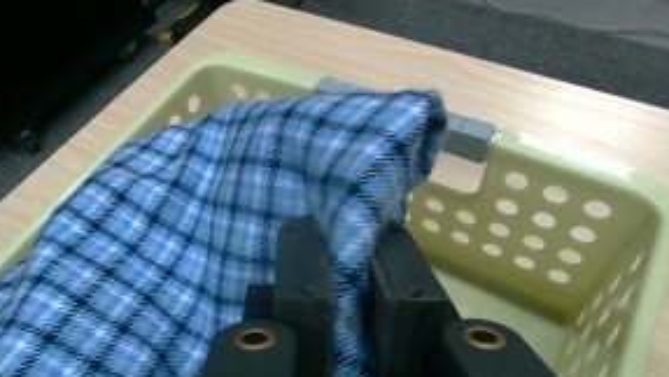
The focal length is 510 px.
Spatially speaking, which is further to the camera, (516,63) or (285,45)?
(516,63)

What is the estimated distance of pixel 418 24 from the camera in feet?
4.980

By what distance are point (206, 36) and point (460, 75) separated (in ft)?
0.645

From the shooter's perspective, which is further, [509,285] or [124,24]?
[124,24]

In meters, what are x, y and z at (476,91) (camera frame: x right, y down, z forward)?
(0.090, -0.062, 0.339)

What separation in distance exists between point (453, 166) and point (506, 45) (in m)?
1.251

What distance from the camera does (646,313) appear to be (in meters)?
0.154

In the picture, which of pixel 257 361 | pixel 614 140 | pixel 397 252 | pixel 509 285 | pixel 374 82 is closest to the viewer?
pixel 257 361

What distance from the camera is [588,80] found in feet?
4.362

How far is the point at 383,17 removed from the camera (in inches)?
61.11

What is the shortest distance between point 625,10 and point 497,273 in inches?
60.22

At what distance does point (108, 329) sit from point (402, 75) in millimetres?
294

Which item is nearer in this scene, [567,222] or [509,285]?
[567,222]

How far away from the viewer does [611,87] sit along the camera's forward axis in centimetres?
130.9

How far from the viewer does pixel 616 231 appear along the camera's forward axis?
195mm

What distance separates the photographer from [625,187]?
185 millimetres

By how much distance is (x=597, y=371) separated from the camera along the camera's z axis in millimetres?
161

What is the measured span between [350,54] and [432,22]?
1237 millimetres

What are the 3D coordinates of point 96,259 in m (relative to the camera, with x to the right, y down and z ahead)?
(-0.053, 0.016, 0.107)

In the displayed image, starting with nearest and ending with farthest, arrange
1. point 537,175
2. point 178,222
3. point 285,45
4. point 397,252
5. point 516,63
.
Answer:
point 397,252
point 178,222
point 537,175
point 285,45
point 516,63

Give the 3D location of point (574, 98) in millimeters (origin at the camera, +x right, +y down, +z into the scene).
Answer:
(147, -55, 329)

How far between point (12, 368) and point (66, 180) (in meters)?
0.261

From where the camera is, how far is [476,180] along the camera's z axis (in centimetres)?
29.1
